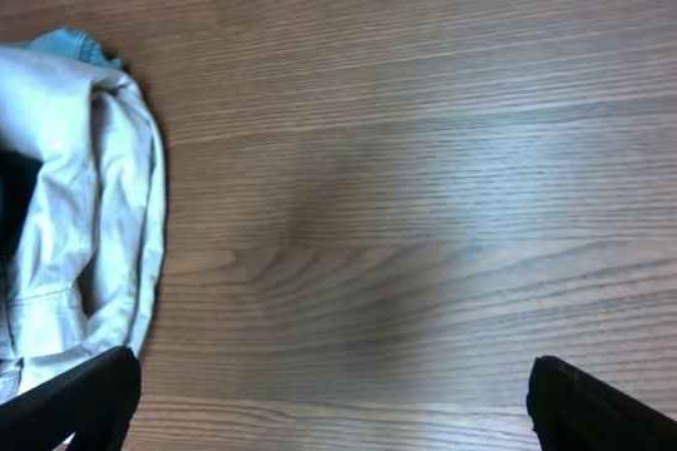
Measured from the fingertips in the gripper frame, the cloth at <58, 107> lies 7.0 inches left, 1.1 inches up and 7.6 inches forward.
